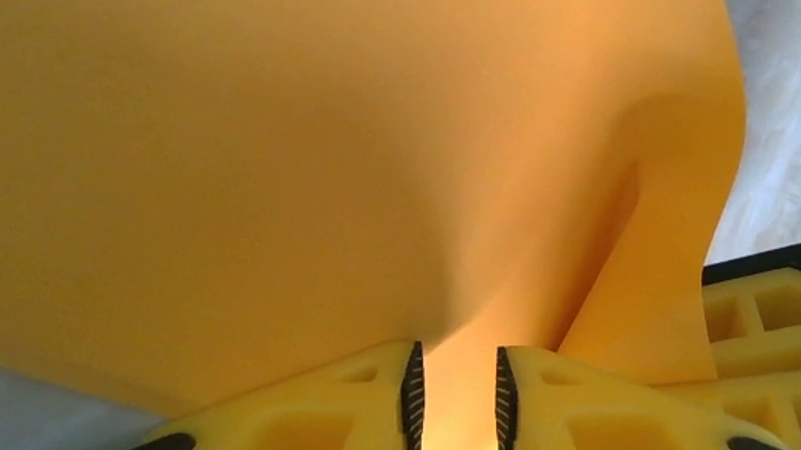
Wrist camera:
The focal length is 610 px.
1. I'm aiming for the orange sheet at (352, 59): left or right from here?
left
2. From the end effector's own viewpoint, up or down to point at the orange sheet?
up
